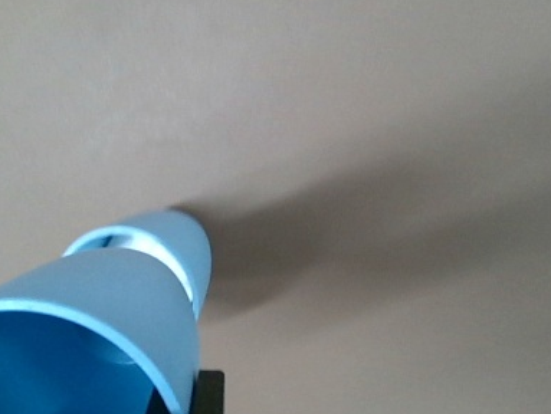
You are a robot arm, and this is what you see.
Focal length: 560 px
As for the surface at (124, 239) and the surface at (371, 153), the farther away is the surface at (371, 153).
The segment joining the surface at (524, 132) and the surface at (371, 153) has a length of 0.094 m.
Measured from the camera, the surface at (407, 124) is 0.363 m away.
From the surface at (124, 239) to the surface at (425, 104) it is 0.204 m.
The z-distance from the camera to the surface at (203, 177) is 0.379 m.
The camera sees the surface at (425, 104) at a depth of 0.360 m.
